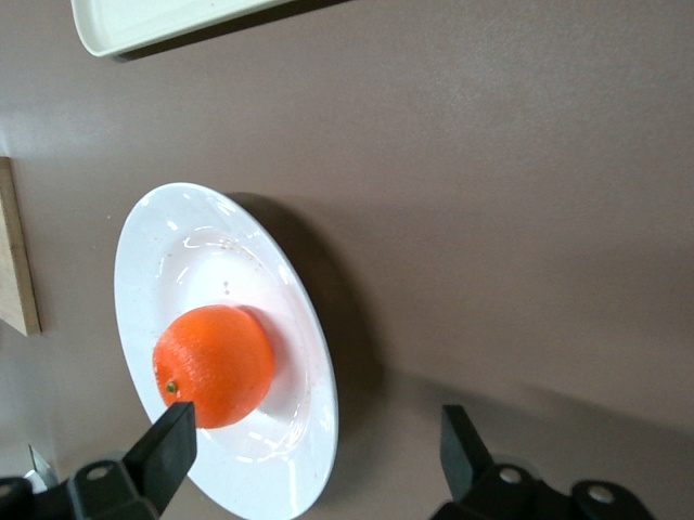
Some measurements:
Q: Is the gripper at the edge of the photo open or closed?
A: Open
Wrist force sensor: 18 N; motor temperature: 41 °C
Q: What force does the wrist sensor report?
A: The wrist sensor reports a force of 18 N.
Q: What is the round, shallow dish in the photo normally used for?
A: It is normally used for serving or holding food.
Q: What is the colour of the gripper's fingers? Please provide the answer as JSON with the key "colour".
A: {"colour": "black"}
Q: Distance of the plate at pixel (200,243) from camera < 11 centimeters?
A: nope
